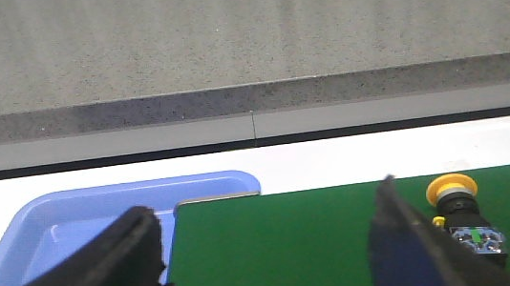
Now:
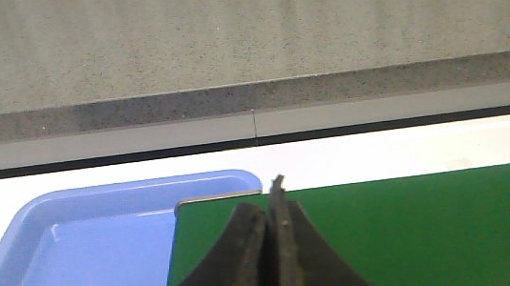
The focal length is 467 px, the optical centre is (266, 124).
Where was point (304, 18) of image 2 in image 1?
[303, 20]
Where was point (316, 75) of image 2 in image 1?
[315, 77]
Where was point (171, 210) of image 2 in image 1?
[170, 211]
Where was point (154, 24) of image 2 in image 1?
[153, 25]
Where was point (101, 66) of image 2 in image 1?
[101, 67]
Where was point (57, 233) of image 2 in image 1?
[57, 233]
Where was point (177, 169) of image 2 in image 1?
[176, 170]
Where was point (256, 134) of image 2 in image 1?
[255, 135]
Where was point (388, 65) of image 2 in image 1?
[386, 66]
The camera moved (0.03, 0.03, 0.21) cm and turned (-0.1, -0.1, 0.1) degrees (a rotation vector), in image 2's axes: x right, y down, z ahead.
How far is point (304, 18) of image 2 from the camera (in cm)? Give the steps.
Same point in image 1: (303, 20)
Lens distortion: small
Without the rotation = (303, 20) rotated by (0.1, 0.1, -0.1) degrees = (304, 19)
Disparity in y = 19 - 18 = 1 px, too small to triangulate
Depth ~ 72.2 cm
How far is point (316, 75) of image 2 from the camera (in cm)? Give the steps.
Same point in image 1: (315, 77)
Lens distortion: small
Without the rotation = (315, 77) rotated by (0.1, 0.1, -0.1) degrees = (316, 76)
Disparity in y = 76 - 75 = 1 px, too small to triangulate
Depth ~ 55.7 cm
